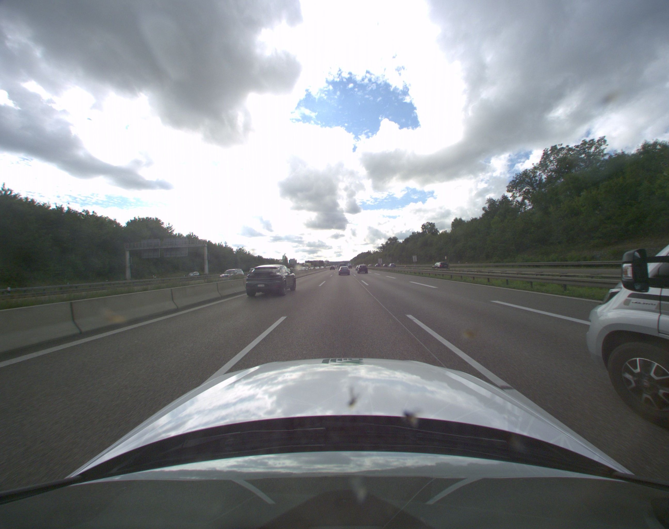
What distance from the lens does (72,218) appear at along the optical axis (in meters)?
46.3

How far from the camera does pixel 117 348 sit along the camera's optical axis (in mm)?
4936

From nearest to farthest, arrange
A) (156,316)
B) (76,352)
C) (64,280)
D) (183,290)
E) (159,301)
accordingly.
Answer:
1. (76,352)
2. (156,316)
3. (159,301)
4. (183,290)
5. (64,280)

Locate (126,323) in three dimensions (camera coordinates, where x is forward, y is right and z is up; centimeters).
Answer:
(723, -616, -171)

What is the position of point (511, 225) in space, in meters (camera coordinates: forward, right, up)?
(42.78, 29.42, 6.40)

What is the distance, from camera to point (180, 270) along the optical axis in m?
76.5

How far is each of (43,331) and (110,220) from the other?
85.9 meters

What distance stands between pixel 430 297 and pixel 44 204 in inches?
2587

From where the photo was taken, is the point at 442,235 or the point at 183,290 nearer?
the point at 183,290

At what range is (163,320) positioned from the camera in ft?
24.3

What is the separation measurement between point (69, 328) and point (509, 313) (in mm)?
11209

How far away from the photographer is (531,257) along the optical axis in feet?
111

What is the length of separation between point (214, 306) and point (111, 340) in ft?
15.4

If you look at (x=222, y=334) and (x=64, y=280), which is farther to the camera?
(x=64, y=280)

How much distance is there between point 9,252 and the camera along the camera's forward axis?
37804mm

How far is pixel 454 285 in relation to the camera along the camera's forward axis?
615 inches

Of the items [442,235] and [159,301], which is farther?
[442,235]

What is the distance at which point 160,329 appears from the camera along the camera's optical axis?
646 centimetres

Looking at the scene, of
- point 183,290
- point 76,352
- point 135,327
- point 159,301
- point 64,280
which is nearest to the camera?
point 76,352

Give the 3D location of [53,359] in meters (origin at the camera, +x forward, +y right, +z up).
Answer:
(4.47, -5.10, -1.70)

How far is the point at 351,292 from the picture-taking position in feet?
44.4

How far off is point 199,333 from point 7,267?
2112 inches

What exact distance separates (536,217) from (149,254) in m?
71.6
